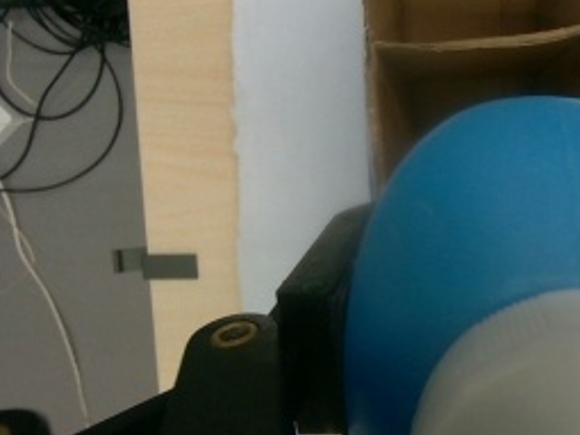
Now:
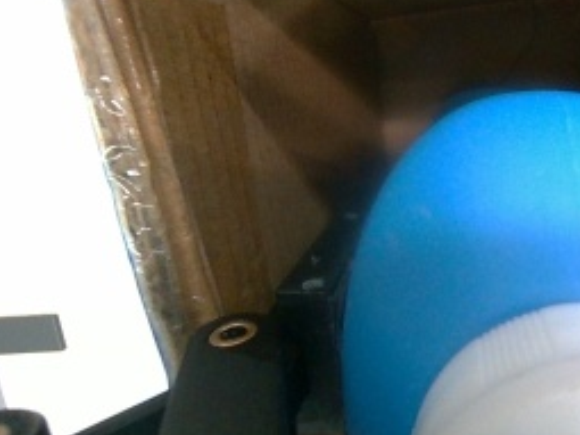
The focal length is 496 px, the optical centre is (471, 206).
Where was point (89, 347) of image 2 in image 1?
[213, 269]
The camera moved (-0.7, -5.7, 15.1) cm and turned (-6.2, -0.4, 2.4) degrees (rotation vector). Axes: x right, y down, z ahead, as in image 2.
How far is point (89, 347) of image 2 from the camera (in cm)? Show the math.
In image 1: (213, 269)
Lens distortion: small
Corrected for the turn = (213, 269) rotated by (6.2, 0.4, -2.4) degrees = (221, 225)
Shift in x = 221 - 89 = 132 px
Pixels from centre = 221 - 471 = -250 px
Depth = (focal length * move right - pixels from centre * move ahead) / shift = (496 * (-0.7) - (-250) * 15.1) / 132 = (-347.2 - (-3775)) / 132 = 3427.8 / 132 = 26.0 cm
